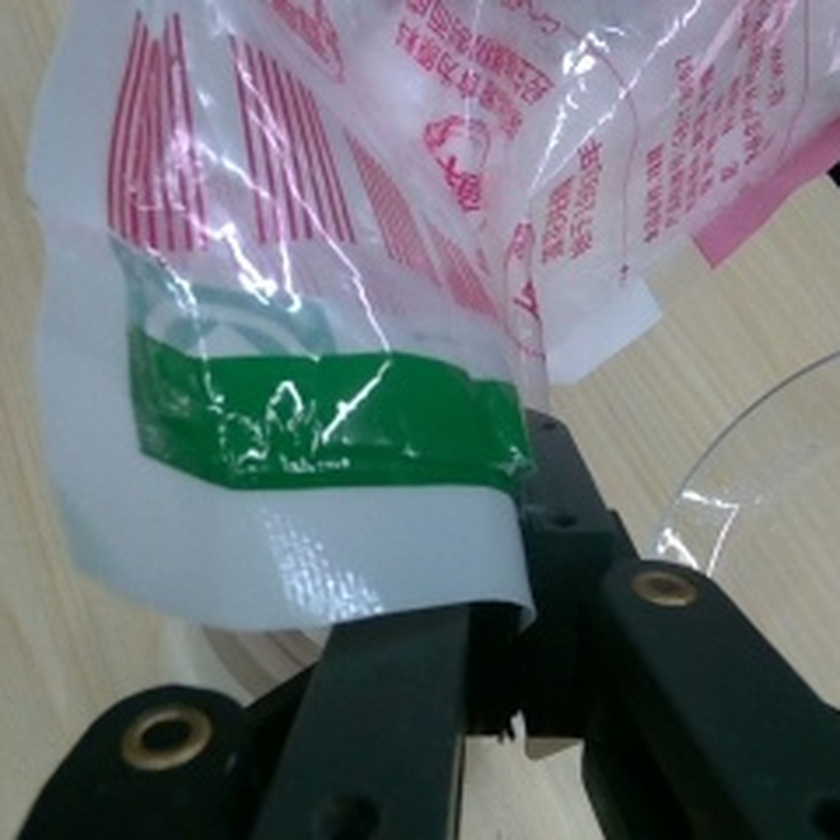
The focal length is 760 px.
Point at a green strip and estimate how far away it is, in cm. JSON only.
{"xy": [365, 418], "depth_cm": 7.8}
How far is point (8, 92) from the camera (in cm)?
28.6
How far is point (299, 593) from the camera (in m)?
0.072
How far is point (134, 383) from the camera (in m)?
0.077
